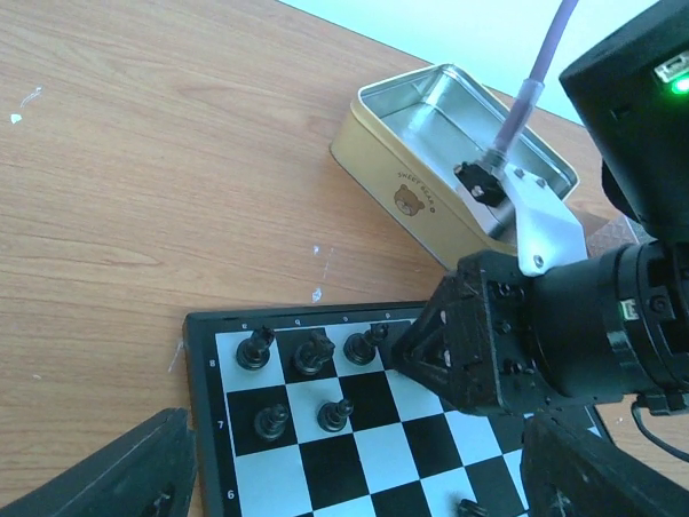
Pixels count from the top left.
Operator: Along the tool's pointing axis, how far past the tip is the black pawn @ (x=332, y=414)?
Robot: About 10.8 cm.
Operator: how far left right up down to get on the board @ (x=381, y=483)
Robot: The offset is 1.2 cm to the right and 12.3 cm down.
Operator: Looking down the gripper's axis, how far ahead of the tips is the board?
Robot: 9.3 cm in the pointing direction.
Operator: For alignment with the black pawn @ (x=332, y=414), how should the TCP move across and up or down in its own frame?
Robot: The in-plane displacement from the gripper axis to the black pawn @ (x=332, y=414) amounts to 1.3 cm to the left and 9.0 cm down.
